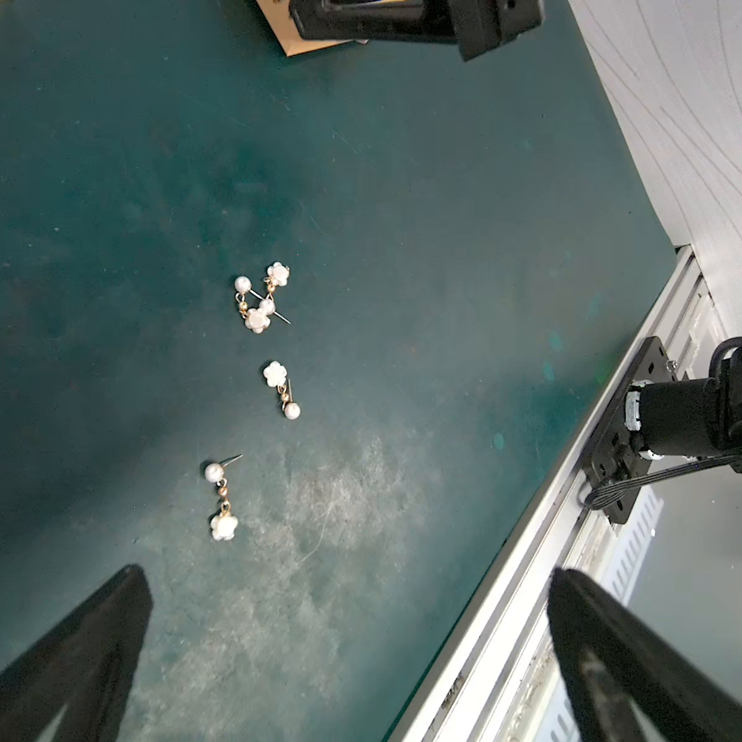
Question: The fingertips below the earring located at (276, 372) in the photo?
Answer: yes

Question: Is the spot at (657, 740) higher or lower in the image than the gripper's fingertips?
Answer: lower

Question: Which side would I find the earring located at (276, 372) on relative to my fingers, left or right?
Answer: left

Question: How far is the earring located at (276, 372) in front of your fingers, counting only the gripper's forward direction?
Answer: 12.5 cm

